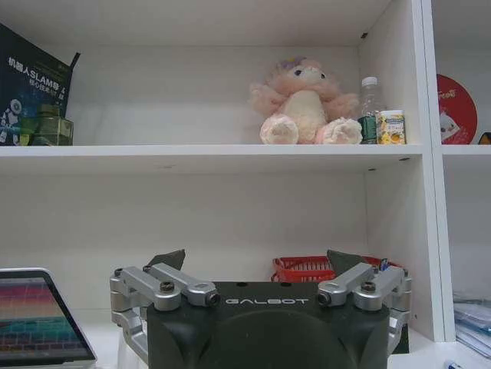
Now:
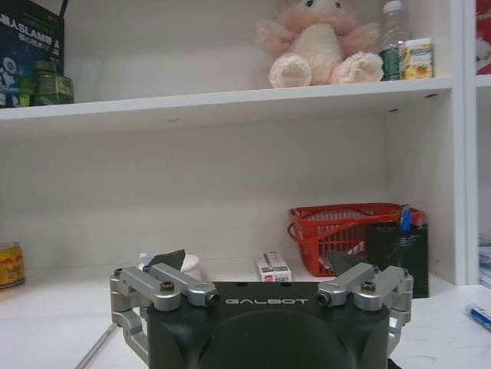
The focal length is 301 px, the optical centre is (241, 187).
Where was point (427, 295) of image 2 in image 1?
[408, 350]
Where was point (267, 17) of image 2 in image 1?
[259, 80]
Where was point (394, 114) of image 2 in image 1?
[373, 173]
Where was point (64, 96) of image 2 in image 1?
[64, 137]
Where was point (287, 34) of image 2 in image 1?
[277, 97]
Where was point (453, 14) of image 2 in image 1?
[419, 93]
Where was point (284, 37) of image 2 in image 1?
[274, 99]
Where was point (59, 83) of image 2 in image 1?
[61, 125]
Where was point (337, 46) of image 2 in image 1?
[322, 110]
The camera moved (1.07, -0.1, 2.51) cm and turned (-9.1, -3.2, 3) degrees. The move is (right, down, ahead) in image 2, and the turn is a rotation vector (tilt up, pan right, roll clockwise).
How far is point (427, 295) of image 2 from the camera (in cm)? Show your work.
In image 1: (408, 350)
Lens distortion: small
With the camera's turn undone = (408, 350) rotated by (9.1, 3.2, -3) degrees = (425, 288)
Parallax in y = 288 - 295 = -7 px, too small to triangulate
Depth by eye ≈ 46.6 cm
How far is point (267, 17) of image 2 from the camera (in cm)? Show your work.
In image 1: (259, 80)
Lens distortion: small
With the camera's turn undone = (259, 80) rotated by (9.1, 3.2, -3) degrees = (271, 20)
Parallax in x = 271 - 267 = 4 px, too small to triangulate
Depth by eye ≈ 70.5 cm
